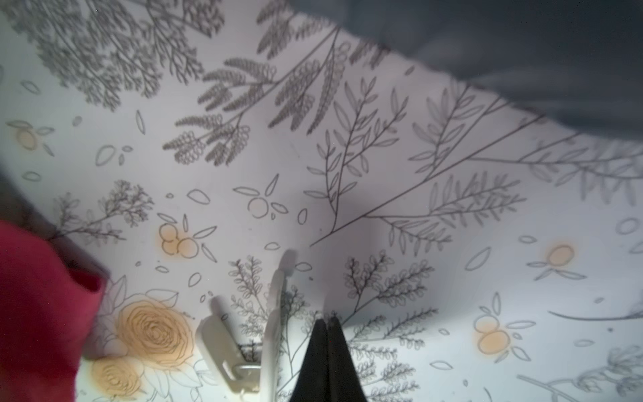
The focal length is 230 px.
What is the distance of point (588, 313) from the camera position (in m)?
0.090

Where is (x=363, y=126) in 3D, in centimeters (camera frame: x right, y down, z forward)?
(1.3, -2.4, 7.7)

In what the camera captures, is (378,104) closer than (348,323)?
Yes

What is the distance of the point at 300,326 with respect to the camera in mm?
102

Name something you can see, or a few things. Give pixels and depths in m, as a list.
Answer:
- white clothespin (220,346): 0.102 m

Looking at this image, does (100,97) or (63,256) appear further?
(63,256)

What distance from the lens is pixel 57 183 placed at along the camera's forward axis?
0.303ft

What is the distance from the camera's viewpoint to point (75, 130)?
86 mm

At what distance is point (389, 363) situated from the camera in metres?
0.104

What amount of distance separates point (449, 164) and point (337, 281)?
60 millimetres

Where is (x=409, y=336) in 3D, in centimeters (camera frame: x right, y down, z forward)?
(3.7, 5.5, 9.9)

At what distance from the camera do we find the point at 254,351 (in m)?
0.109

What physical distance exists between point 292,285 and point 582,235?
111 mm

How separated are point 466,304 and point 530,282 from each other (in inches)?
0.97

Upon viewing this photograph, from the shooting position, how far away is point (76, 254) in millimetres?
101

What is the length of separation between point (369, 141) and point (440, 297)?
6.7 centimetres

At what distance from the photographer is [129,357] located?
11.6 centimetres
